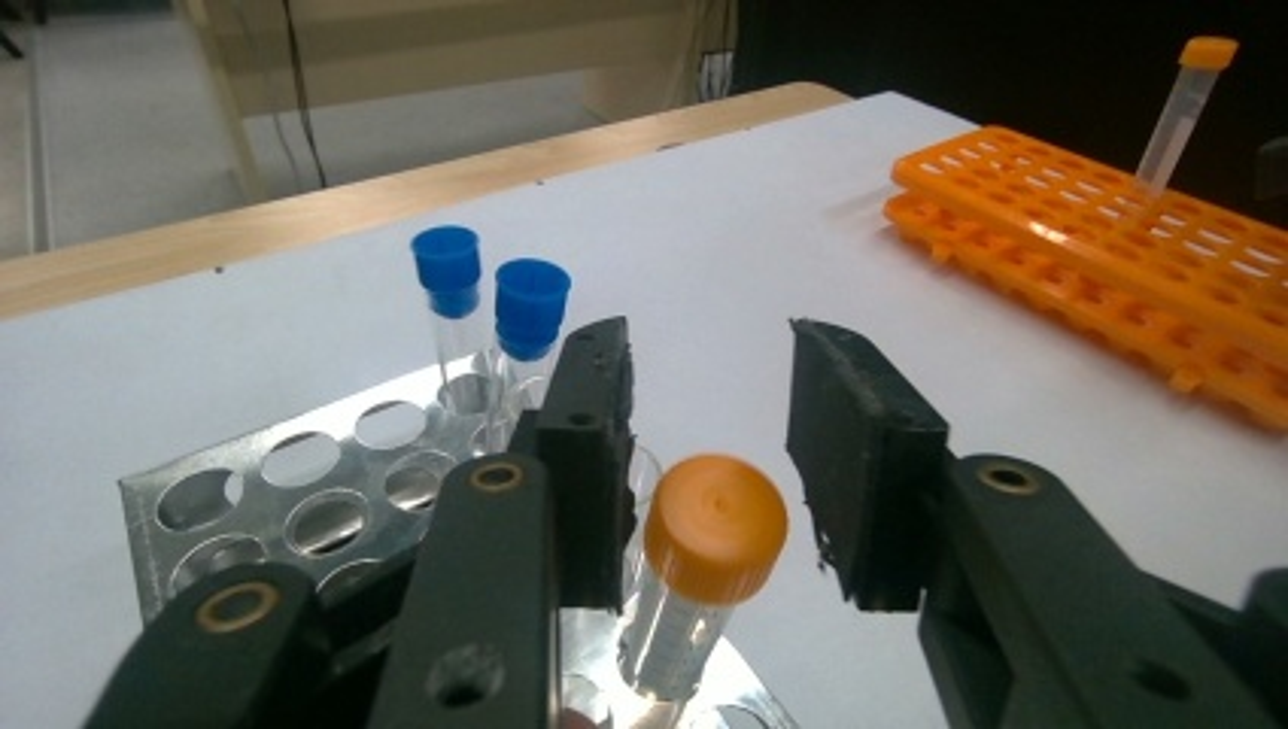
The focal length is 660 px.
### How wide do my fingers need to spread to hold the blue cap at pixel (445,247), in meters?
0.014

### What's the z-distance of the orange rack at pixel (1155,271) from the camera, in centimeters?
32.8

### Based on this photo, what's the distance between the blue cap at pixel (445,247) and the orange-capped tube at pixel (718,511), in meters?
0.105

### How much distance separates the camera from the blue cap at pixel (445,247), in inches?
6.3

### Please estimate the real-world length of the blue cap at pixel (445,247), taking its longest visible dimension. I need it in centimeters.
2.2

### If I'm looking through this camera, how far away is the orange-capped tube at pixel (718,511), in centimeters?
8.4

